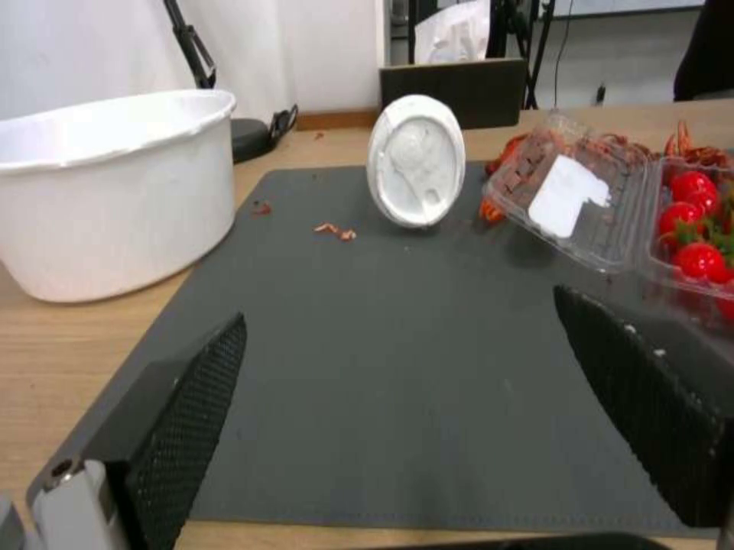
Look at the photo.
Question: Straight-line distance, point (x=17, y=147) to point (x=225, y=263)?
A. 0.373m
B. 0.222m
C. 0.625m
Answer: B

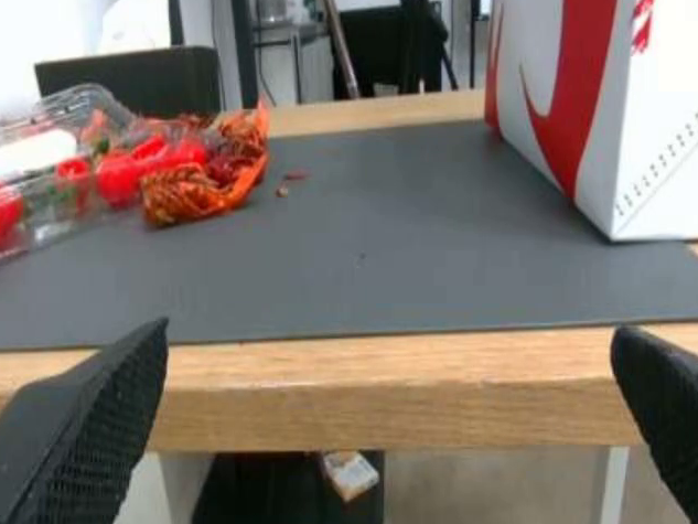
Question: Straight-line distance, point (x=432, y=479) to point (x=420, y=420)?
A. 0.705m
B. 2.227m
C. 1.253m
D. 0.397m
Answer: C

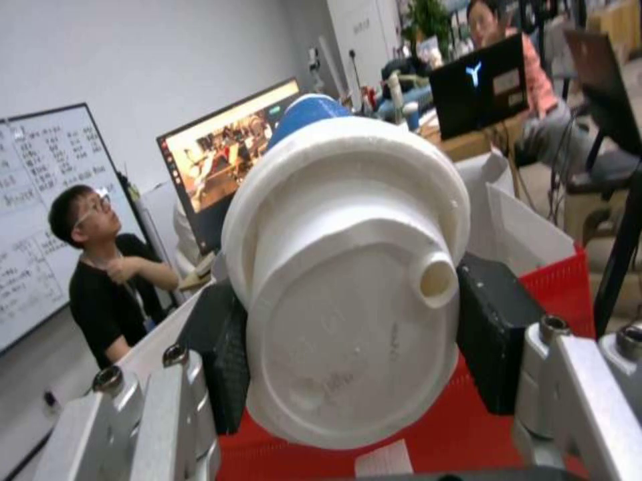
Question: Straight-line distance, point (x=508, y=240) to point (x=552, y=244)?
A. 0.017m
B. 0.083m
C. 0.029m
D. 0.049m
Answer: D

